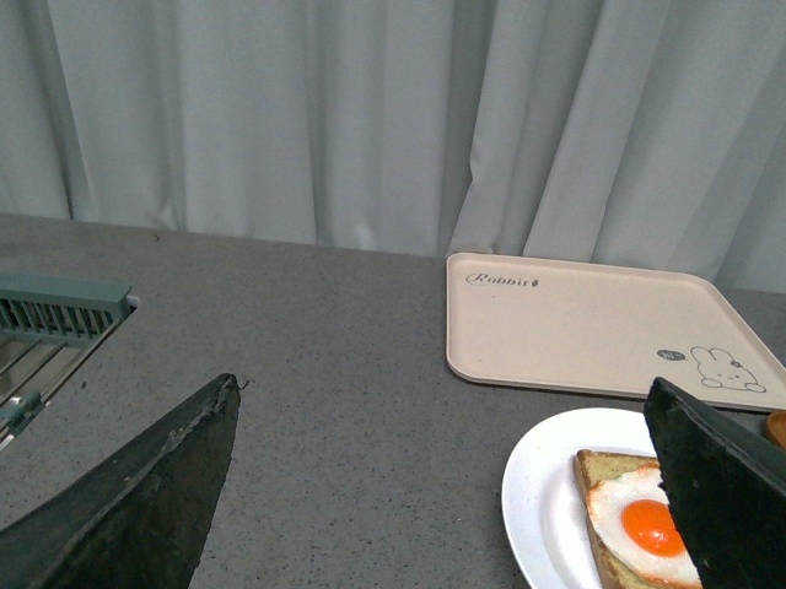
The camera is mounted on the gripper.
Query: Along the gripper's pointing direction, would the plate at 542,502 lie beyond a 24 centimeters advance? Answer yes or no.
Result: no
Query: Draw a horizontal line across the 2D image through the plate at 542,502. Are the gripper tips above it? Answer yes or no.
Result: yes
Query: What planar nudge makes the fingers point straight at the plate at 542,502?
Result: right 10.5 centimeters; down 25.6 centimeters
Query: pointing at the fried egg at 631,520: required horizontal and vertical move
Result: right 16.0 centimeters; down 24.0 centimeters
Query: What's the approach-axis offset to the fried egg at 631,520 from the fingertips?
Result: 14.2 centimeters
